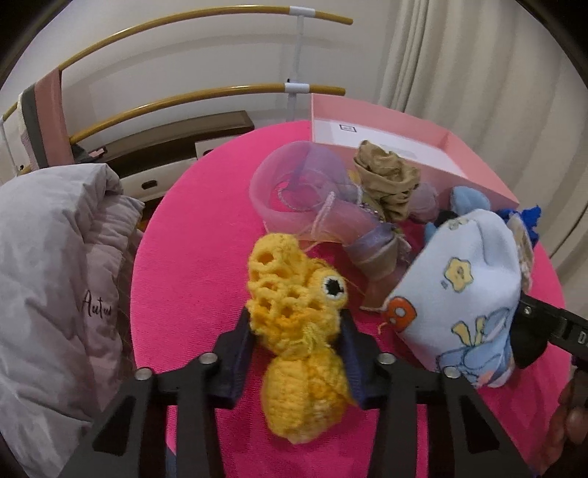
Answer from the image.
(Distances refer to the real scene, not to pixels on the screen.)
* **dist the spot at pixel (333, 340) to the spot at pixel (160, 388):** 7.5 centimetres
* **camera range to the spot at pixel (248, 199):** 20.7 centimetres
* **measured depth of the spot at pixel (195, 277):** 15.2 centimetres
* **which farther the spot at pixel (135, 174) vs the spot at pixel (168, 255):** the spot at pixel (135, 174)
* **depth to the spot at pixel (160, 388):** 6.1 centimetres
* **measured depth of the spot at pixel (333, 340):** 9.8 centimetres
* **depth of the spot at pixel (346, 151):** 18.1 centimetres
